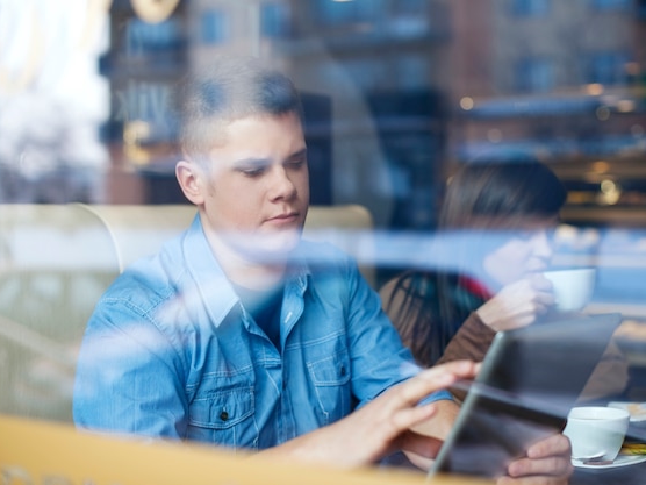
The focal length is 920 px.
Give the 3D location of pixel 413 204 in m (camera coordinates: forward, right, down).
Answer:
(4.37, 0.43, -0.18)

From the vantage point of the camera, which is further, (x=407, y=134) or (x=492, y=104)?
(x=492, y=104)

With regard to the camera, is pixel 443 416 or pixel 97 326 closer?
pixel 443 416

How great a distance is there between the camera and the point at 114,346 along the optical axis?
1.18 meters

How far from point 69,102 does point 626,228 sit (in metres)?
4.45

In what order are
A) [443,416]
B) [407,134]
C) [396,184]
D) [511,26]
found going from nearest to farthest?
[443,416]
[396,184]
[407,134]
[511,26]

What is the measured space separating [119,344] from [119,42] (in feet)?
2.77

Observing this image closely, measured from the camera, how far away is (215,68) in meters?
1.37

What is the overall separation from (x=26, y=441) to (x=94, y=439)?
0.32ft

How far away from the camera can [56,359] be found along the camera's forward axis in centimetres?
141

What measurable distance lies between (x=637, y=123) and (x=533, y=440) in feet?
19.2

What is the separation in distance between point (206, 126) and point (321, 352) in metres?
0.38

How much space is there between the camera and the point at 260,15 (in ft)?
9.08

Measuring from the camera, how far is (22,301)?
148cm

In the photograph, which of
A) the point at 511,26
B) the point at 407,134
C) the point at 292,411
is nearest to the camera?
the point at 292,411

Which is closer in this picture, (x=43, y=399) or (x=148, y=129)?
(x=43, y=399)

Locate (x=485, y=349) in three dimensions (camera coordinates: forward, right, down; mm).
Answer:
(1087, 192, 127)

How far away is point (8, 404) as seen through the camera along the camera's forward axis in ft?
4.16

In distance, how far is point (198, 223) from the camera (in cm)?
126

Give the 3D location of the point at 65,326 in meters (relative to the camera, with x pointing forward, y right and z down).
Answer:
(1.40, -0.39, 0.13)

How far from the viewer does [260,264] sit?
1232 mm

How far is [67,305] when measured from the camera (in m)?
1.43

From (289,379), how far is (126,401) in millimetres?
249
